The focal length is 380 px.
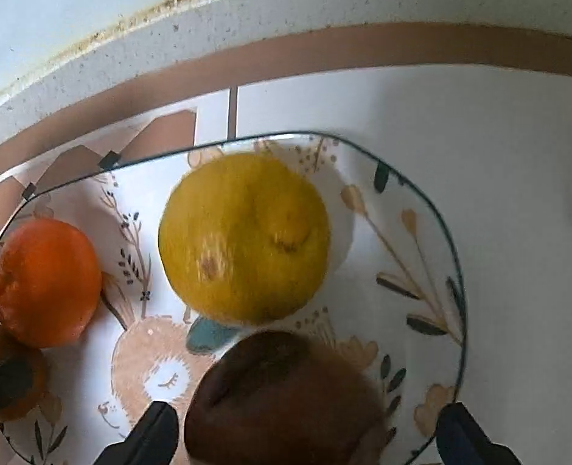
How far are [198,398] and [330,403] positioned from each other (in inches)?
1.55

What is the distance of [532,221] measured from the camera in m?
0.153

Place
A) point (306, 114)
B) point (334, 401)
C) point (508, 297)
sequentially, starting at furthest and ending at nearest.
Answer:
point (306, 114) > point (508, 297) > point (334, 401)

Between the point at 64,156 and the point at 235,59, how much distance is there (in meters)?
0.136

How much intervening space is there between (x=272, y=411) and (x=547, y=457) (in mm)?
140

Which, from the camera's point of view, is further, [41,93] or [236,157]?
[41,93]

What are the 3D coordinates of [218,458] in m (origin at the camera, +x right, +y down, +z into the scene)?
(-0.020, 0.061, 0.089)

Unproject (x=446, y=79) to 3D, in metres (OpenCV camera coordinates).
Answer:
(0.086, -0.089, 0.184)

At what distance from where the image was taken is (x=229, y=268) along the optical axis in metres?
0.111

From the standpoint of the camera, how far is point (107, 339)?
17.8cm

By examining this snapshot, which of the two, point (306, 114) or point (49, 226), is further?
point (306, 114)

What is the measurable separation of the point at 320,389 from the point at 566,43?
0.262 meters

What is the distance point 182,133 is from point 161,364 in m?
0.129

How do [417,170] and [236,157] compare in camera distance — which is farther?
[417,170]

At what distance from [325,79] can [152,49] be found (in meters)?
0.114

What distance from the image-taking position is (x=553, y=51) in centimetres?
17.6

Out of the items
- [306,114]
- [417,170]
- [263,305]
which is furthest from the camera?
[306,114]

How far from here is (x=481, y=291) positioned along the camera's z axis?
0.151 meters

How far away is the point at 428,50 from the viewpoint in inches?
7.56

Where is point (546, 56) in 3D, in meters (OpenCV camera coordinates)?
(0.157, -0.121, 0.176)

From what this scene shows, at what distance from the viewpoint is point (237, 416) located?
3.58 inches

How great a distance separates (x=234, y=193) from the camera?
11.5cm

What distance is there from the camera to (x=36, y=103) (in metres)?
0.235
